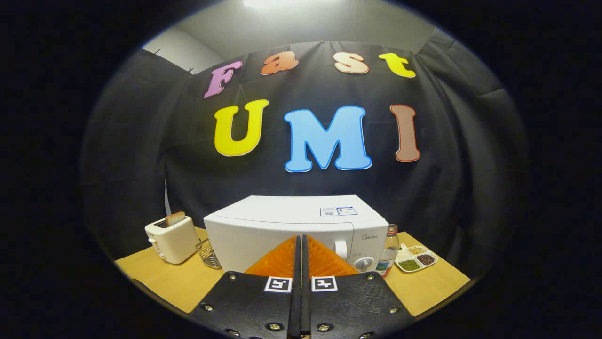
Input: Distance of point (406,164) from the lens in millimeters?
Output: Approx. 545 mm
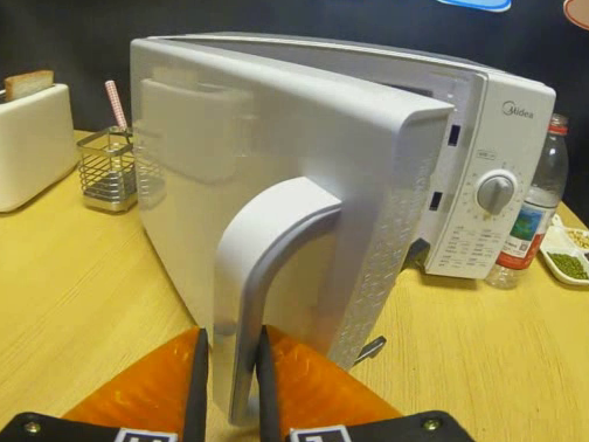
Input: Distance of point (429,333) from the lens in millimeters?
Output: Approx. 327 mm
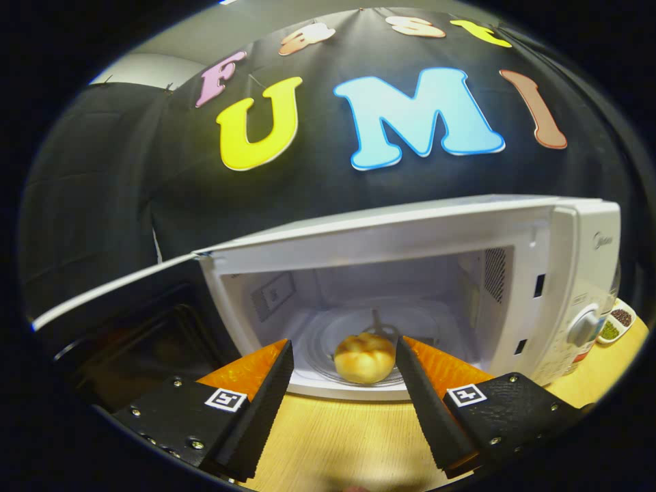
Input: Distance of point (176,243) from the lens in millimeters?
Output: Approx. 696 mm
